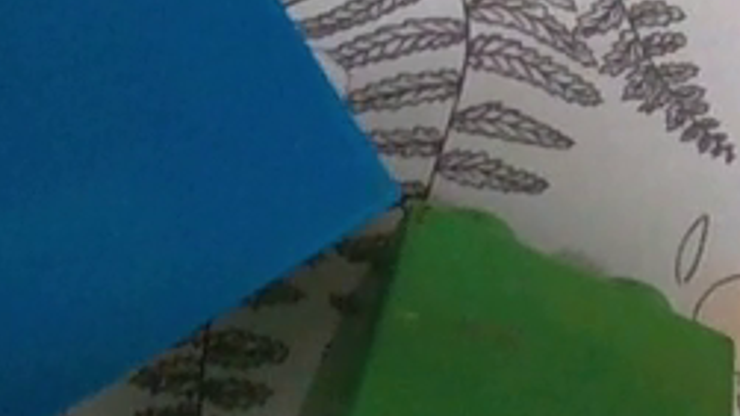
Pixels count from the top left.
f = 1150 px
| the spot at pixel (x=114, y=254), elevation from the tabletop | 0.031 m |
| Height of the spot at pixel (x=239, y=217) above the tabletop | 0.031 m |
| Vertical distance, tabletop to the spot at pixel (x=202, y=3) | 0.031 m |
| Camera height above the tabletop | 0.108 m |
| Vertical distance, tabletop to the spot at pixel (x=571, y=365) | 0.019 m |
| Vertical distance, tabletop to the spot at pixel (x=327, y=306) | 0.000 m |
